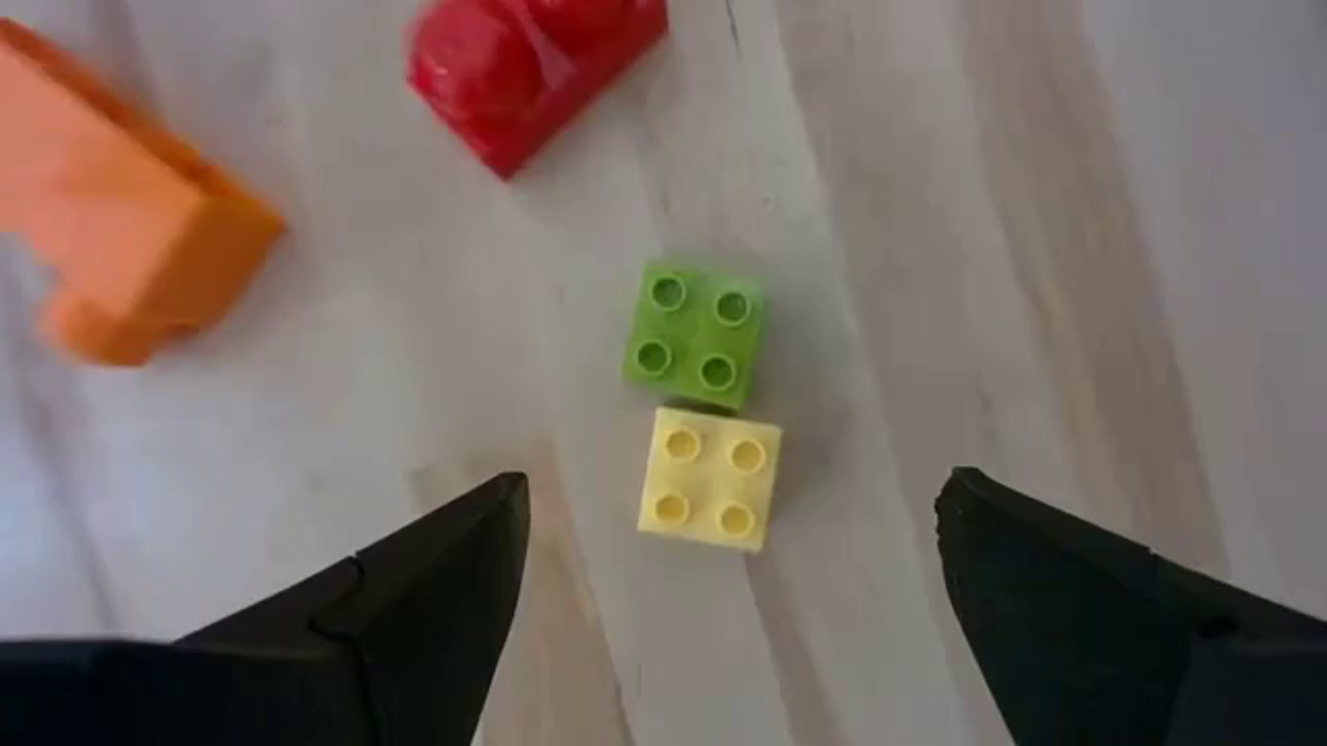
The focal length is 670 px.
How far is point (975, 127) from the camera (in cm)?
18.1
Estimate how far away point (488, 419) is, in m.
0.19
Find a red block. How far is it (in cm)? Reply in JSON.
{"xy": [513, 59], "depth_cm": 15.5}
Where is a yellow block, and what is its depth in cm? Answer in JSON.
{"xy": [712, 467], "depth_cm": 16.7}
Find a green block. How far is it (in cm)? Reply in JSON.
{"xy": [697, 322], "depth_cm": 16.8}
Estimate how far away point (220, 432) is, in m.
0.20
